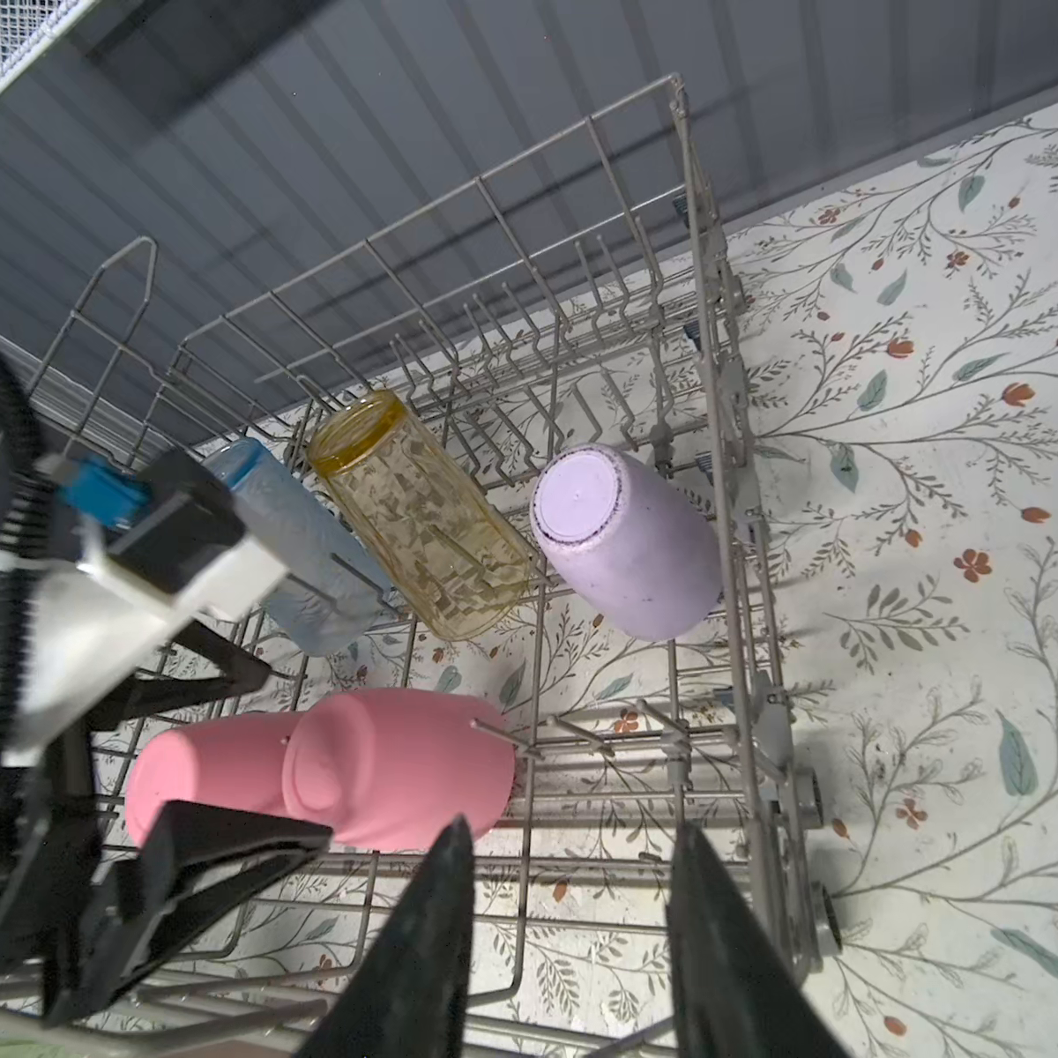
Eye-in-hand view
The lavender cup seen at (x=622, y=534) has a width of 6.5 cm.
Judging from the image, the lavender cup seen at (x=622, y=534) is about 11.2 cm long.
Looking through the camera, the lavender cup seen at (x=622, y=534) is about 25.5 cm away.
